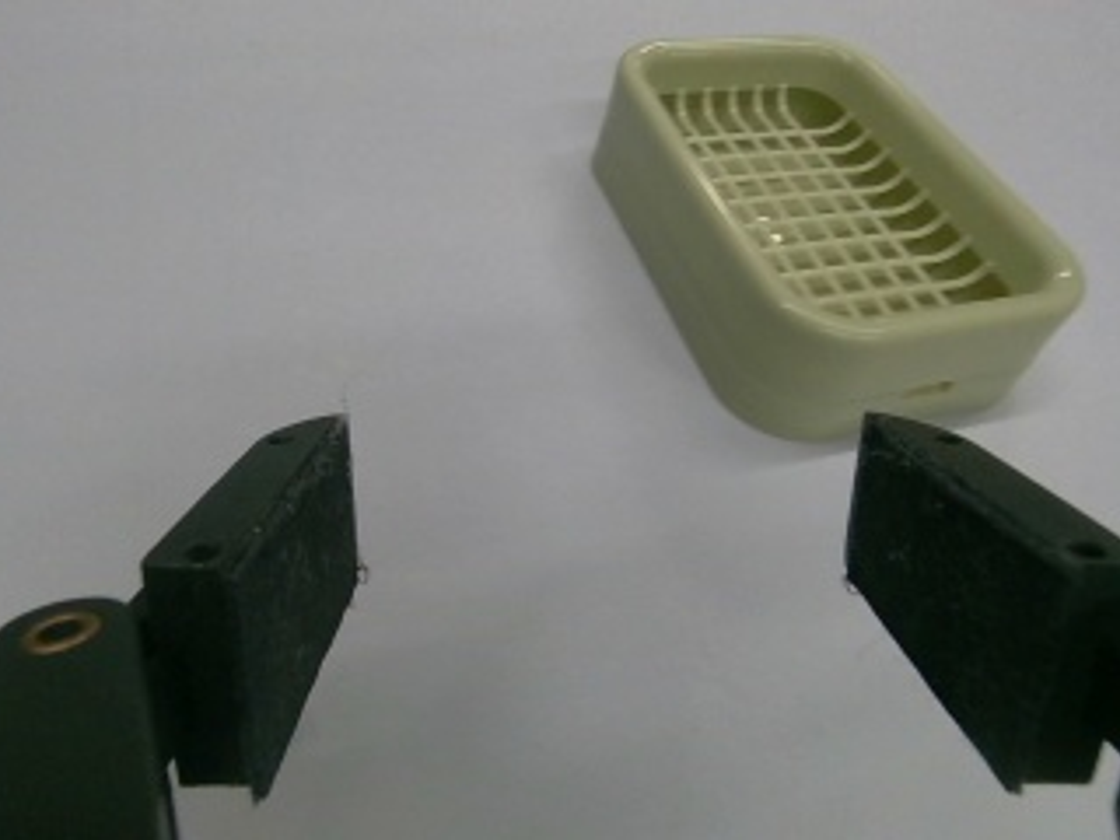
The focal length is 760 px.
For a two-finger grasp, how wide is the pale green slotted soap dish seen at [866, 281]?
Approximately 131 mm

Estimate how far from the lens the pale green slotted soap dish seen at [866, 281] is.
Approximately 192 mm

